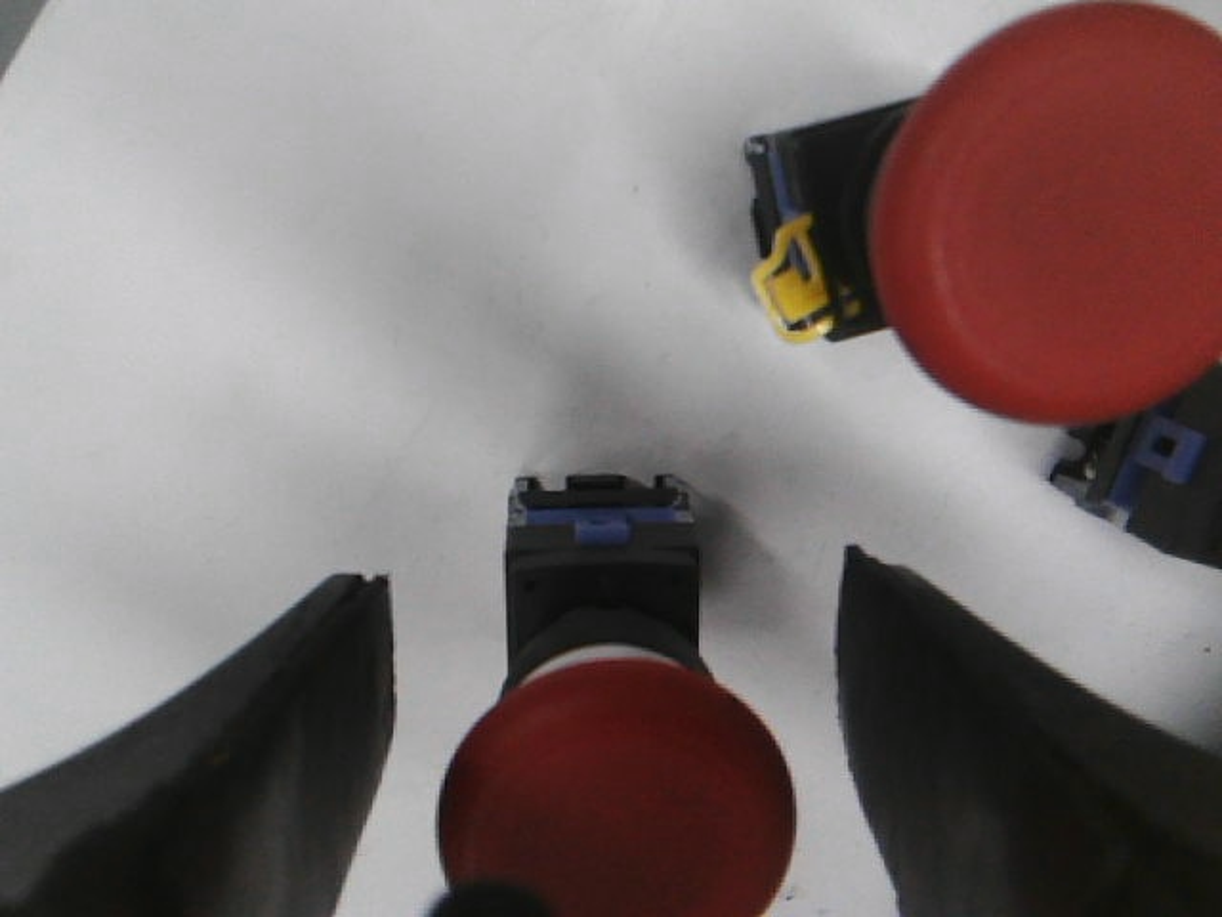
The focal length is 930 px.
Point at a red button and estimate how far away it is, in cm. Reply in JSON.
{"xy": [621, 788], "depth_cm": 9.8}
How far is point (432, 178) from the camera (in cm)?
15.7
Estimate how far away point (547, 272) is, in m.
0.161
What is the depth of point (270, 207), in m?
0.156
